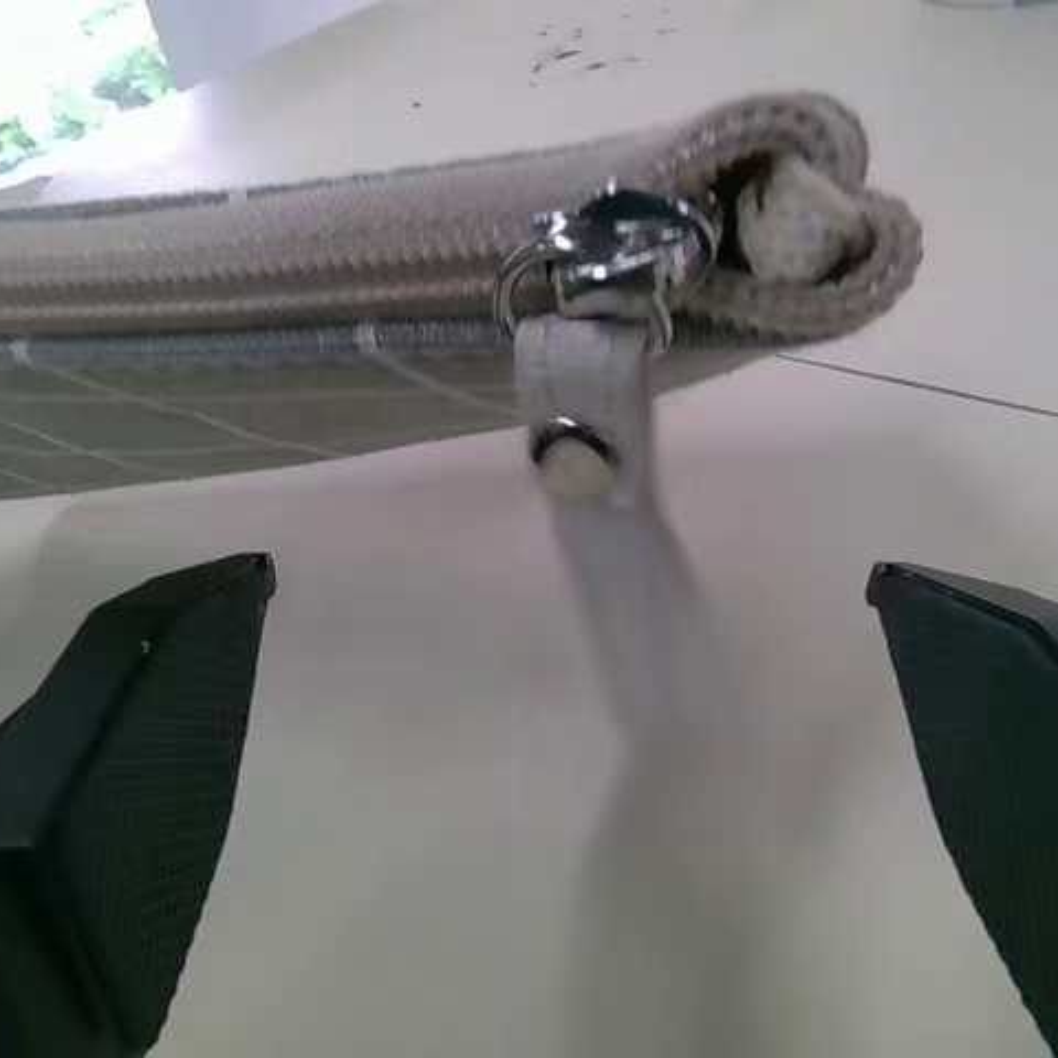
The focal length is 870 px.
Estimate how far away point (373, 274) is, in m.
0.093
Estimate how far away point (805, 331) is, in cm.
9.1
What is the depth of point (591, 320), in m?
0.085
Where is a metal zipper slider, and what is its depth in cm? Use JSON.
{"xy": [633, 254], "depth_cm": 8.2}
